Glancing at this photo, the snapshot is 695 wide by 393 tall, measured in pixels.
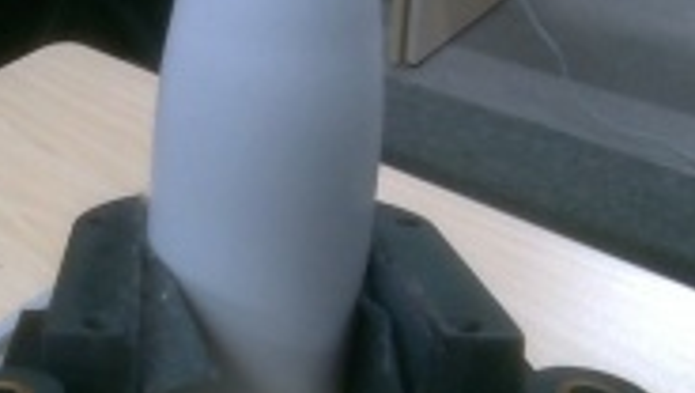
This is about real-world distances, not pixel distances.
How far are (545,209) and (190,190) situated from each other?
1561 mm

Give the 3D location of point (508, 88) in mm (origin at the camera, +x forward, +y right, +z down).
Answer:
(1910, 336, -234)

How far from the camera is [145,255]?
0.089 metres

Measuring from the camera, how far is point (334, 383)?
9.6cm

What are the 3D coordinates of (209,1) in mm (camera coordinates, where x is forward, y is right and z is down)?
(78, -13, -19)

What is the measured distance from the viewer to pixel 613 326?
0.423m

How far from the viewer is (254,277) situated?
0.085 meters

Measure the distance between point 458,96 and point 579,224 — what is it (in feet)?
1.453

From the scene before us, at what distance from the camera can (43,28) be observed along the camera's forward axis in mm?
1272

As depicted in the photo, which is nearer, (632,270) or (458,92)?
(632,270)

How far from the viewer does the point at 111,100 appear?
22.54 inches

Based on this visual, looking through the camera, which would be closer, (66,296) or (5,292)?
(66,296)

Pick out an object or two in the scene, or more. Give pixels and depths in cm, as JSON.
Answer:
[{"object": "white handle", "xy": [262, 224], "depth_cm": 8.3}]

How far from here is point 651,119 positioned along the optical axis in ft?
5.996

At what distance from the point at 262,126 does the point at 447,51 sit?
199.6cm

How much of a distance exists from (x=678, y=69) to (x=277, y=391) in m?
2.047

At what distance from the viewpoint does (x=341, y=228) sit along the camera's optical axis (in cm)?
8.7

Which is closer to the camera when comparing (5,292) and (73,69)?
(5,292)
